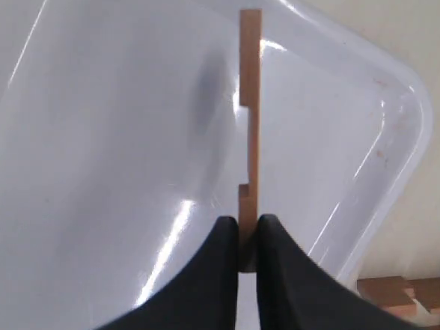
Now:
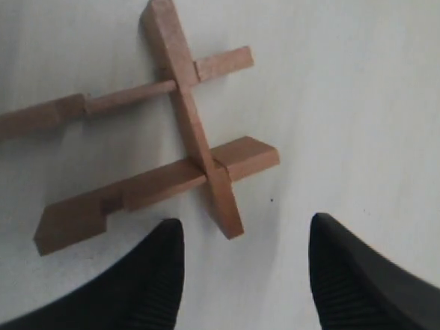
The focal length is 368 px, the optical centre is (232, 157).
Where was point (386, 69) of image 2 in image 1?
out of view
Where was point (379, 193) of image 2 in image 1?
out of view
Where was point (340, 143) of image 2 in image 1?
out of view
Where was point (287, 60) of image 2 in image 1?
out of view
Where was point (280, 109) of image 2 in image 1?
out of view
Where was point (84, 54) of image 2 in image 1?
[407, 255]
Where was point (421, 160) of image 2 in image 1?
out of view
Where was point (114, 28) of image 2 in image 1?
[429, 242]
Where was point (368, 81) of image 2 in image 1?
out of view
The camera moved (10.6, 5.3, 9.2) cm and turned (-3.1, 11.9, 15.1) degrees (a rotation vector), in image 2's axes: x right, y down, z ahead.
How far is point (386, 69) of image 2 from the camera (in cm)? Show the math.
In image 1: out of view, so can't triangulate
Depth: about 16.2 cm
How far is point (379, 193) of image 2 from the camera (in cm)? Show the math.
In image 1: out of view, so can't triangulate
Depth: about 17.2 cm
